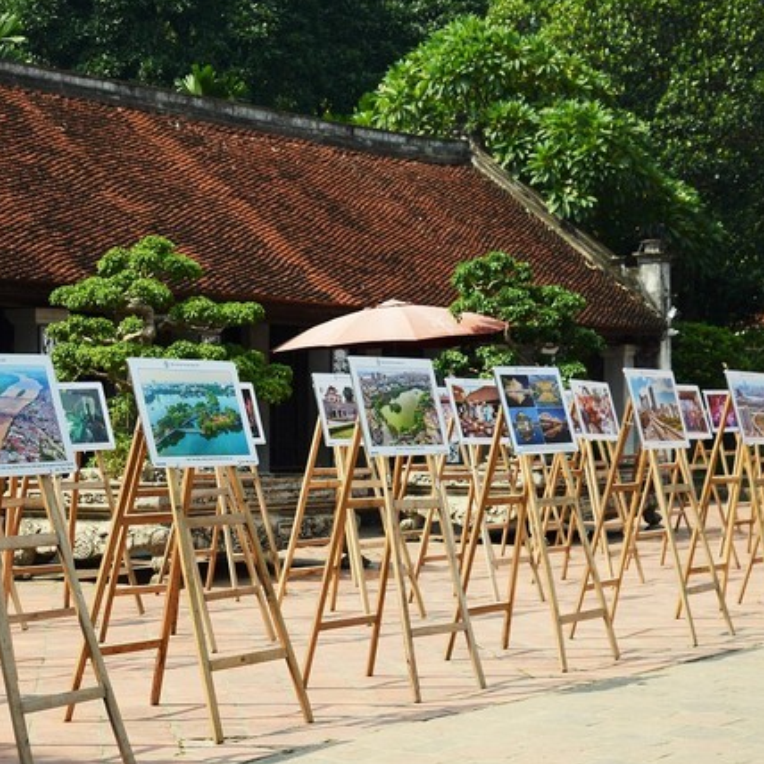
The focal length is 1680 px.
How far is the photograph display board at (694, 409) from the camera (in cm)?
1220.3
